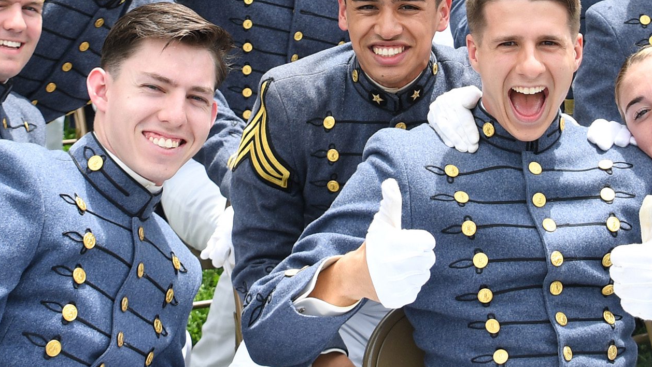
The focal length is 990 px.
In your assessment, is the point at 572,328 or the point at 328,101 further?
the point at 328,101

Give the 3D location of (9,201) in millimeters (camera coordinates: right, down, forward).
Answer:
(-739, 42, 2375)

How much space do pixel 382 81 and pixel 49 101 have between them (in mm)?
1688

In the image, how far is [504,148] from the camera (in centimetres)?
276

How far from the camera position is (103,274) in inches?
99.2

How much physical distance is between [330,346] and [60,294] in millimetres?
923

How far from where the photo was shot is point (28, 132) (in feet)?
12.3

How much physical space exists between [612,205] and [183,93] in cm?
121

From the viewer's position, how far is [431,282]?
2.63 meters

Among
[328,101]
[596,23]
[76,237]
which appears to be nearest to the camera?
[76,237]

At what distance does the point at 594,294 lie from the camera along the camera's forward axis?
2632mm

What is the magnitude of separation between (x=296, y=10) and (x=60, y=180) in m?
2.03

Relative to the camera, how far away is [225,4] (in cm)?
436

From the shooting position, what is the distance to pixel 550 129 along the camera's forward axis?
109 inches

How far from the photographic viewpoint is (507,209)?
2666mm

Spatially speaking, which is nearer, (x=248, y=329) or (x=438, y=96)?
(x=248, y=329)

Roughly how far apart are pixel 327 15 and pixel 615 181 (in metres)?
1.93

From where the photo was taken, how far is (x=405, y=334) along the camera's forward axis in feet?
8.95

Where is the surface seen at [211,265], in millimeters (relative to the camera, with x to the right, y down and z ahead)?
(-438, 312, 3846)

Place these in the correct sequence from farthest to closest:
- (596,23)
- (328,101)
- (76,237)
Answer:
(596,23) → (328,101) → (76,237)

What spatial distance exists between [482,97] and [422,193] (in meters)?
0.38

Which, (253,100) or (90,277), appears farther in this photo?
(253,100)

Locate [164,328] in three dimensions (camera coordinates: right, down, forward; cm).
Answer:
(-43, 39, 269)
